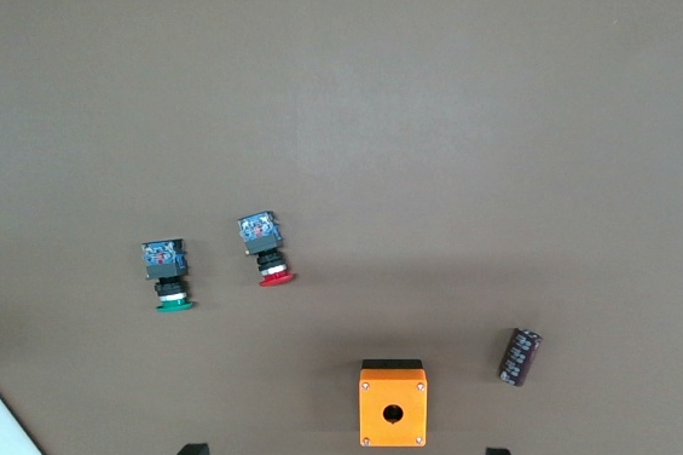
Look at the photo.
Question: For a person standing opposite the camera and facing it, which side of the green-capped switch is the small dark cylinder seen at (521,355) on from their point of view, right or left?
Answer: Left.

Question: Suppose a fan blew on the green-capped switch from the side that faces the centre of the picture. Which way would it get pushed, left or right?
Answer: Left.

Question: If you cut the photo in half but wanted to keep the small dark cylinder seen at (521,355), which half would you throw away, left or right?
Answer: Left.

